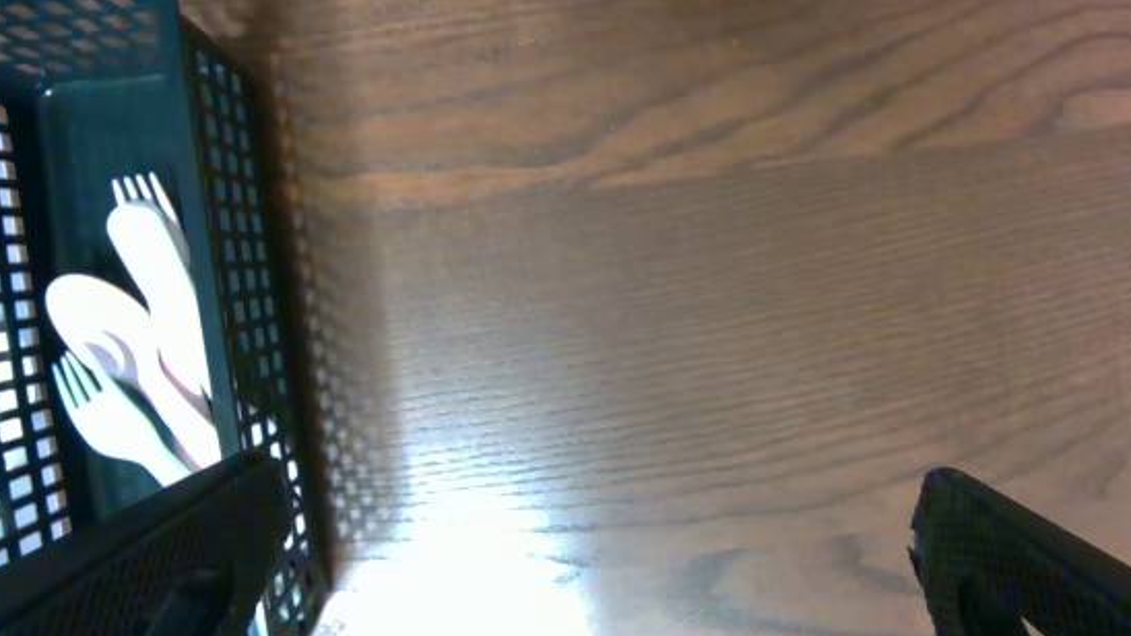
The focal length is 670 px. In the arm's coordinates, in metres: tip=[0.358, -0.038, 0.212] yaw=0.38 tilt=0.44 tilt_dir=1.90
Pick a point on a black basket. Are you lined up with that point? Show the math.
Black basket: pixel (93, 93)
Going straight down, the gripper lands at: (585, 344)
Error right in the picture ≈ -0.226 m
Error up in the picture ≈ 0.115 m
Picture right, in the arm's axes = (cos(yaw), sin(yaw)) = (cos(0.38), sin(0.38)) = (0.929, 0.371)
Picture up, in the arm's axes = (-sin(yaw), cos(yaw)) = (-0.371, 0.929)
Move = error right * picture right + error up * picture up = -0.226 * (0.929, 0.371) + 0.115 * (-0.371, 0.929) = (-0.253, 0.023) m
Goal = tip + move = (0.358, -0.038) + (-0.253, 0.023) = (0.105, -0.015) m
Distance to move = sqrt((-0.253)^2 + 0.023^2) = 0.254 m
Lined up (within 0.02 m)? 0.254 >= 0.02, so no
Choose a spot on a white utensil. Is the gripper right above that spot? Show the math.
White utensil: pixel (112, 424)
Going straight down, the gripper lands at: (585, 344)
Error right in the picture ≈ -0.202 m
Error up in the picture ≈ -0.032 m
Picture right, in the arm's axes = (cos(yaw), sin(yaw)) = (cos(0.38), sin(0.38)) = (0.929, 0.371)
Picture up, in the arm's axes = (-sin(yaw), cos(yaw)) = (-0.371, 0.929)
Move = error right * picture right + error up * picture up = -0.202 * (0.929, 0.371) + (-0.032) * (-0.371, 0.929) = (-0.176, -0.105) m
Goal = tip + move = (0.358, -0.038) + (-0.176, -0.105) = (0.182, -0.143) m
Distance to move = sqrt((-0.176)^2 + (-0.105)^2) = 0.205 m
Lined up (within 0.02 m)? 0.205 >= 0.02, so no
